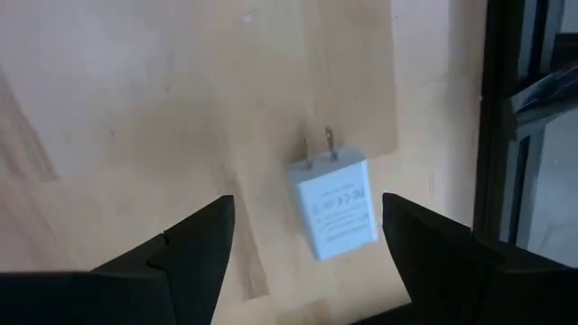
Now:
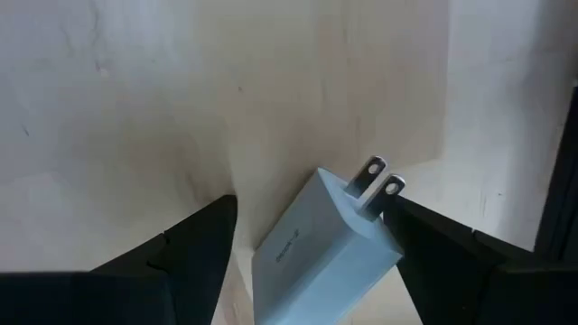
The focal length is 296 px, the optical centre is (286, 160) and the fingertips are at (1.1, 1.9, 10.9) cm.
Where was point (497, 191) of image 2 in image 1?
[440, 176]
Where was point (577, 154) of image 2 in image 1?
[487, 146]
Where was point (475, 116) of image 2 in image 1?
[418, 122]
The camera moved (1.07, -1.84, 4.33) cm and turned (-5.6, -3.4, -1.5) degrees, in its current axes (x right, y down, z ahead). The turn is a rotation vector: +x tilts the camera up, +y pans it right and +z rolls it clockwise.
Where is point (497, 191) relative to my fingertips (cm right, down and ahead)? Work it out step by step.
Same point in image 1: (440, 176)
Lens distortion: small
With the camera's turn undone = (440, 176) rotated by (5.6, 3.4, 1.5) degrees = (463, 151)
Parallax in y = 151 - 191 = -40 px
Pixels from centre = 151 - 160 = -9 px
Depth = (focal length * move down - pixels from centre * move ahead) / parallax = (296 * (-1.84) - (-9) * 4.33) / (-40) = (-544.64 - (-38.97)) / (-40) = -505.67 / (-40) = 12.6 cm
Right of the camera ~ 9.1 cm
Down from the camera ~ 1.4 cm
Offset = (right, down, depth) - fingertips = (9.1, 1.4, 12.6) - (1.1, 1.9, 10.9) = (8.0, -0.5, 1.7) cm
Between the fingers? no
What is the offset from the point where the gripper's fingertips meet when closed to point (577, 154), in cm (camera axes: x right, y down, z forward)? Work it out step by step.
Same point in image 1: (487, 146)
Lens distortion: small
With the camera's turn undone = (487, 146) rotated by (5.6, 3.4, 1.5) degrees = (516, 121)
Parallax in x = 516 - 577 = -61 px
Pixels from centre = 516 - 286 = 230 px
Depth = (focal length * move right - pixels from centre * move ahead) / parallax = (296 * 1.07 - 230 * 4.33) / (-61) = (316.72 - 995.9) / (-61) = -679.18 / (-61) = 11.1 cm
Right of the camera = (x - centre x) * depth / focal length = (577 - 286) * 11.1 / 296 = 10.9 cm
Down from the camera = (y - centre y) * depth / focal length = (154 - 160) * 11.1 / 296 = -0.2 cm
Offset = (right, down, depth) - fingertips = (10.9, -0.2, 11.1) - (1.1, 1.9, 10.9) = (9.8, -2.1, 0.2) cm
Between the fingers? no
